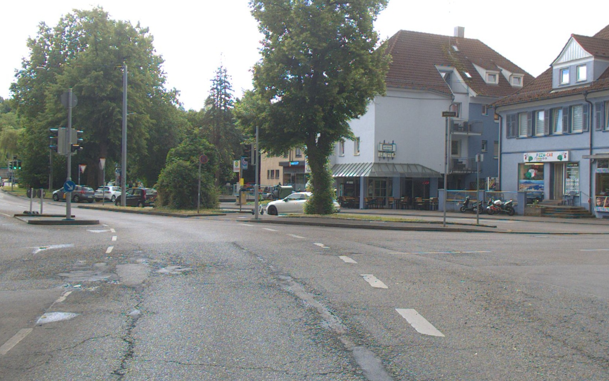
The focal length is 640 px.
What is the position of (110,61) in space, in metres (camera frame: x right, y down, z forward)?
(-18.99, -11.99, 62.34)

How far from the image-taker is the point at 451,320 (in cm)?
730

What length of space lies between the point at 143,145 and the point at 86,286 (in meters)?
61.5

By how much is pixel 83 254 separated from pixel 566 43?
34.9m

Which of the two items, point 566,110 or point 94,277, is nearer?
point 94,277

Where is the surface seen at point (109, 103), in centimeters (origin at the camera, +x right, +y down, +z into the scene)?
(-1865, -800, 6122)

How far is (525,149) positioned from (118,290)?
38262mm

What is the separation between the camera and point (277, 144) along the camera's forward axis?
1187 inches

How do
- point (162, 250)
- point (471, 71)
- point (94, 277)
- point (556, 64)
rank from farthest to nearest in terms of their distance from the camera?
point (471, 71), point (556, 64), point (162, 250), point (94, 277)

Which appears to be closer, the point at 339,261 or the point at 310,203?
the point at 339,261

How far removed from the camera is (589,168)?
1493 inches

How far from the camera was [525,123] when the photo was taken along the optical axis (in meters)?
43.4

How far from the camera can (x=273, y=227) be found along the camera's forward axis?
927 inches

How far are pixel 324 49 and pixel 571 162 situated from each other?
2022 cm

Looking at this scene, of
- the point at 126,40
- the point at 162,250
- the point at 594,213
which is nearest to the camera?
the point at 162,250

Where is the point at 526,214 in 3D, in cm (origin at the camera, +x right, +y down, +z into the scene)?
(1368, 141, 3883)

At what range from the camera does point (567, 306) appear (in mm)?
8433

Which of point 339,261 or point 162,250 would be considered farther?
point 162,250

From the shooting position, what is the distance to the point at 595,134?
37533mm

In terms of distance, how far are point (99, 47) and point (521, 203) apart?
45.6 m

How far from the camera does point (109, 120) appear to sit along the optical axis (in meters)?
62.5

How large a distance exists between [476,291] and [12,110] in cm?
7492

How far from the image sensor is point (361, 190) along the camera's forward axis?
49597 millimetres
